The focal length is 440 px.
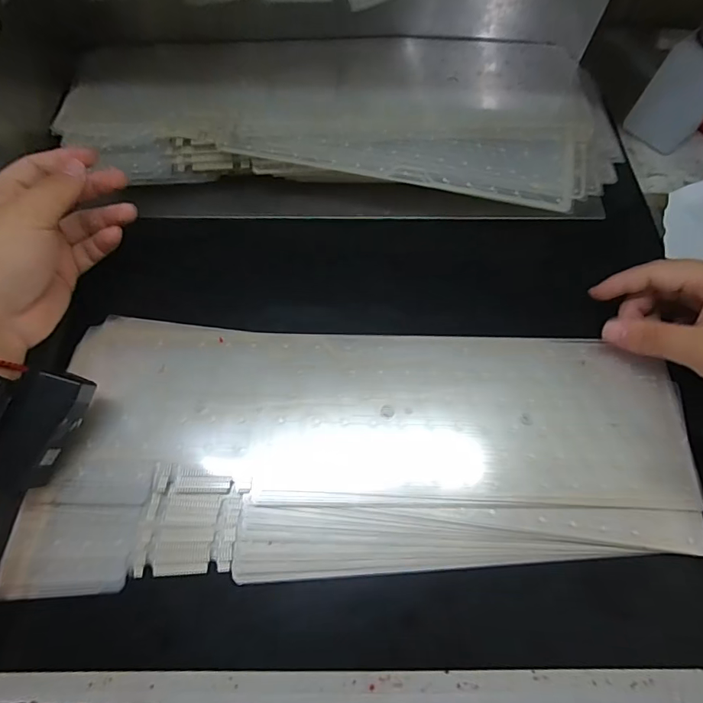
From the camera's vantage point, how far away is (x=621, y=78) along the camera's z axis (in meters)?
0.530

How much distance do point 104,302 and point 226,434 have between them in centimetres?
14.3

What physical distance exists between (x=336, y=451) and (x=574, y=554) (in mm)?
156

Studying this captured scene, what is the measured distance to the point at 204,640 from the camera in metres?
0.253

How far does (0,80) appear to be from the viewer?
325 millimetres

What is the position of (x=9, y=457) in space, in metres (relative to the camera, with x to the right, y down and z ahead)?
(-0.196, 0.061, 0.255)

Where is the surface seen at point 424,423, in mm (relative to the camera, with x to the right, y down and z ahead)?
(48, 48, 293)

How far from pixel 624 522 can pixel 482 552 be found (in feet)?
0.295

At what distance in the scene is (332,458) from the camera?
282 mm

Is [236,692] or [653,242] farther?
[653,242]

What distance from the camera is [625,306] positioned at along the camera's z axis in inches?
12.96

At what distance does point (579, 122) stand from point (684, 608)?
0.354 m

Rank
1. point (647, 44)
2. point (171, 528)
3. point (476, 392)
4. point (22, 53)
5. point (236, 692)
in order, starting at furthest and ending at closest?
point (647, 44) > point (22, 53) > point (476, 392) > point (171, 528) > point (236, 692)

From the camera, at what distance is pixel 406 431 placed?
28.9 cm

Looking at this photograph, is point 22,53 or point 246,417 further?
point 22,53

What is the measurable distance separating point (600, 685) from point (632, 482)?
0.378 feet

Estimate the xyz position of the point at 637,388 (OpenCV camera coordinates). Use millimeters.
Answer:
(198, 26, 307)

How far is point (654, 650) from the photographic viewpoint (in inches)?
9.96

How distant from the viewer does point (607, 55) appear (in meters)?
0.529

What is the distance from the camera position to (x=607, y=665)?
0.821 ft

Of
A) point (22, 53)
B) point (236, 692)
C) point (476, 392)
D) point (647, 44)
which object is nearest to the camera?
point (236, 692)

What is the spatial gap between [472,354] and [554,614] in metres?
0.165

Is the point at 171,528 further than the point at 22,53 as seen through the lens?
No
